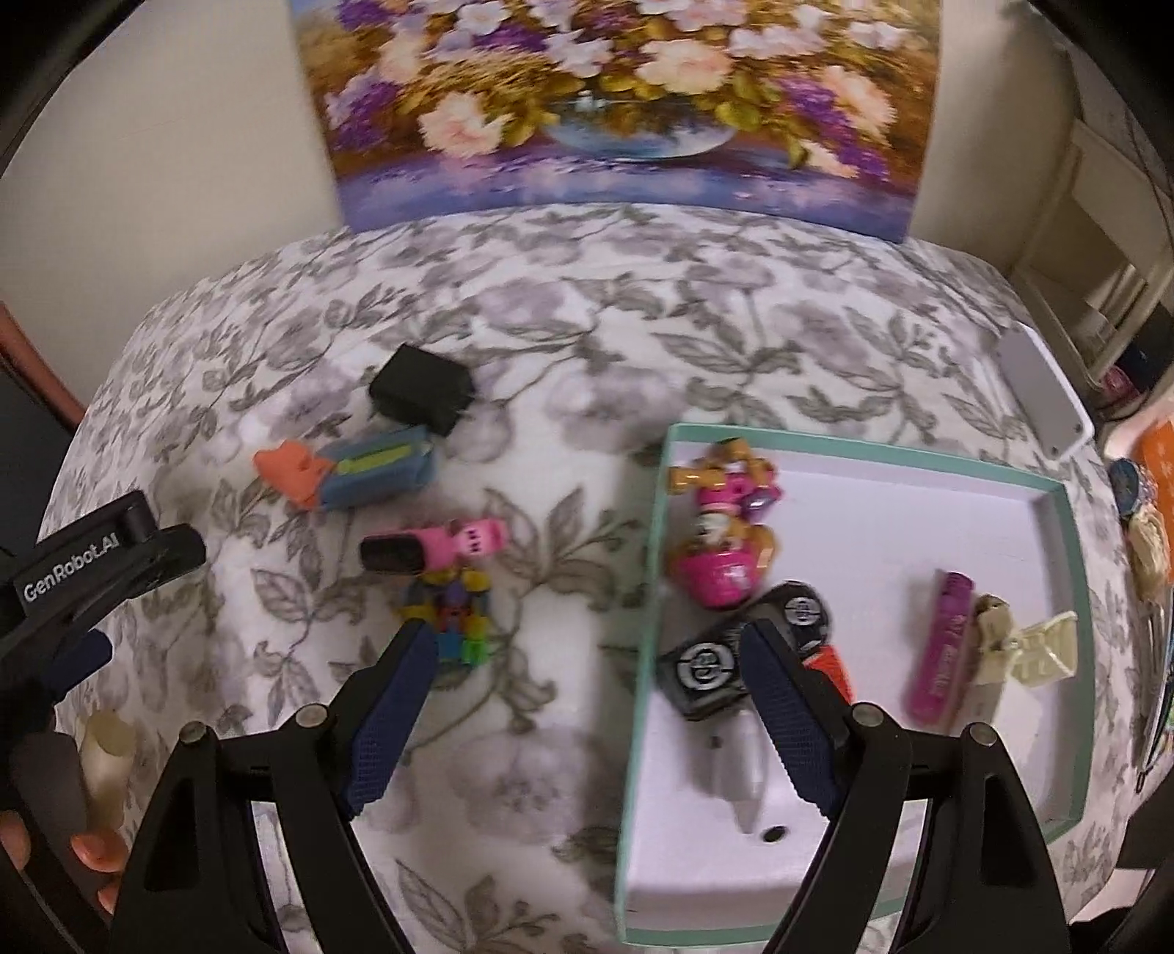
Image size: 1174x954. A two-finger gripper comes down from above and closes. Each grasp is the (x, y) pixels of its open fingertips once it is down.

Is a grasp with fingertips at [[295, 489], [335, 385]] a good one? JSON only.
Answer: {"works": false, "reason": "finger_hits_object"}

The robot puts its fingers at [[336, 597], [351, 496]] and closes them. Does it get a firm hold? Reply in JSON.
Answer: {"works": false, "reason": "finger_hits_object"}

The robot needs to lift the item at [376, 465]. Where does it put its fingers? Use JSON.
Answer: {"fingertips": [[322, 531], [343, 443]]}

